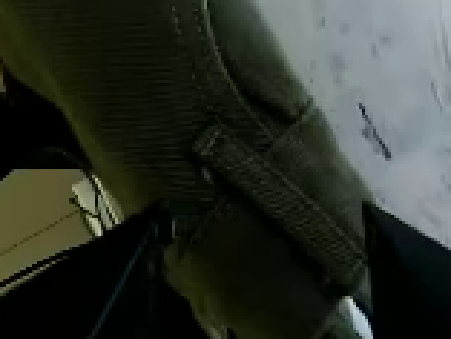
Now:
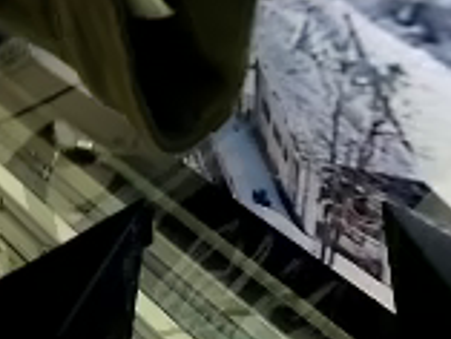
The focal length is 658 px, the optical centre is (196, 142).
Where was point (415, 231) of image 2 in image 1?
on the gripper
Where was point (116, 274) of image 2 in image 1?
on the gripper
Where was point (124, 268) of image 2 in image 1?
on the gripper
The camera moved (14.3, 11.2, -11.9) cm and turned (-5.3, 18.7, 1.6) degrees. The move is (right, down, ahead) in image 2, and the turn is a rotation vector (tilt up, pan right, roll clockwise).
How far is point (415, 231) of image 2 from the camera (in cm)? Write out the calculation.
In image 1: it moves with the camera, so can't triangulate
Estimated depth ~ 14.3 cm
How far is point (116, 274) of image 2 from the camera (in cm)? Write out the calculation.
In image 1: it moves with the camera, so can't triangulate
Estimated depth ~ 14.0 cm
